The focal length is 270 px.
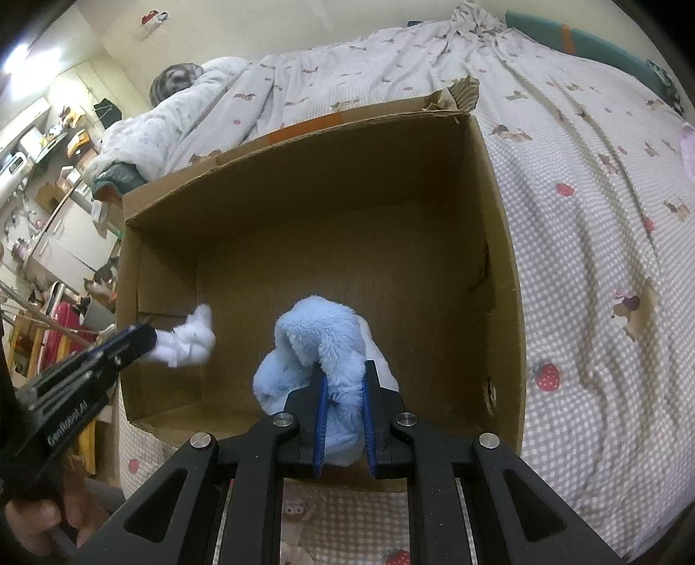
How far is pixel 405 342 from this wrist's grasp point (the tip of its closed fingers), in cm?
8.2

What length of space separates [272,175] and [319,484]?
18.7 cm

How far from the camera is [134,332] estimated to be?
135mm

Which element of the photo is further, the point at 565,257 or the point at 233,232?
the point at 233,232

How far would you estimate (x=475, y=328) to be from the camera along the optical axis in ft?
0.576

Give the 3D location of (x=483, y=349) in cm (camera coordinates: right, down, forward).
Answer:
(9.0, 3.2, 15.6)

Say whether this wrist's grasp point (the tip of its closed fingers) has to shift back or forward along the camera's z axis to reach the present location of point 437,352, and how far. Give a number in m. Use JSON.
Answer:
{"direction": "forward", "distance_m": 0.060}

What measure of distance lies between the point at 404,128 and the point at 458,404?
18.4 cm

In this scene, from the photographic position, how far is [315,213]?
22.4 cm

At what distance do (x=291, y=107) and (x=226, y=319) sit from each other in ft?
1.954

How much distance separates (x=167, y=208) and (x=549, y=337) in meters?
0.326

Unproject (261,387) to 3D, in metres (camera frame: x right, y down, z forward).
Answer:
(-0.047, 0.048, 0.138)

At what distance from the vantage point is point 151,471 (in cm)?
21.5

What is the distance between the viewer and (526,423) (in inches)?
5.54

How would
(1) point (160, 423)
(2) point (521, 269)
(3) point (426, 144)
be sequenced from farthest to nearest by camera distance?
(2) point (521, 269) → (1) point (160, 423) → (3) point (426, 144)

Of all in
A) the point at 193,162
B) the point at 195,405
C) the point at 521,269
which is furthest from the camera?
the point at 193,162

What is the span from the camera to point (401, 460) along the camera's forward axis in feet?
0.200

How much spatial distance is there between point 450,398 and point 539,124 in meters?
0.423

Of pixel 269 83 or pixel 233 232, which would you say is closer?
pixel 233 232

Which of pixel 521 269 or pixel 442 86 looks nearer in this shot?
pixel 521 269

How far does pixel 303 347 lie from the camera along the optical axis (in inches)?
4.39

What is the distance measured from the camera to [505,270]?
0.335 feet

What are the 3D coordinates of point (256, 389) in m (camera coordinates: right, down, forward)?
(-0.052, 0.051, 0.144)

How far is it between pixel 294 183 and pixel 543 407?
0.243m

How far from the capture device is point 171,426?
0.168 m

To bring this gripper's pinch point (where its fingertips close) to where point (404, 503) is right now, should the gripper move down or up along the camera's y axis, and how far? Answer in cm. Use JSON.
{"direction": "down", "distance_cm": 10.4}

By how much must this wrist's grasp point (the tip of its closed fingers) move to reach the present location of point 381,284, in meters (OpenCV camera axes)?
(0.027, -0.049, 0.081)
